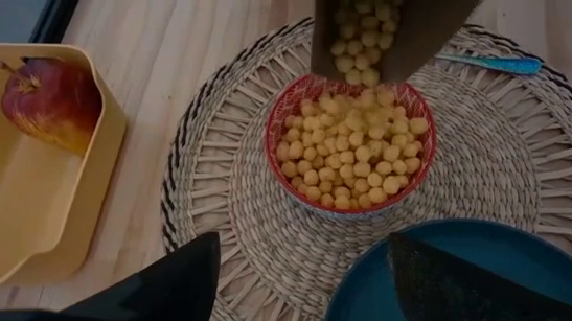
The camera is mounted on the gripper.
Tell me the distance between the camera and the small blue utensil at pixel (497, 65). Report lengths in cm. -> Looks like 30.4 centimetres.
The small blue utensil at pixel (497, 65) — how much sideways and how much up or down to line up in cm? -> Just 18.7 centimetres to the right and 5.9 centimetres up.
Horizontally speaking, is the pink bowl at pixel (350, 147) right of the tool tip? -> Yes.
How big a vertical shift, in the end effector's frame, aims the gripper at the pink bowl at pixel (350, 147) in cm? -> A correction of 0.3 centimetres up.
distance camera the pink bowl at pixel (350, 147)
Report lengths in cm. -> Maybe 23.7 centimetres.
